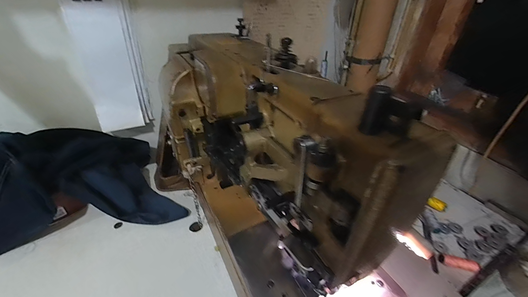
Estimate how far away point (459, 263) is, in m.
0.415
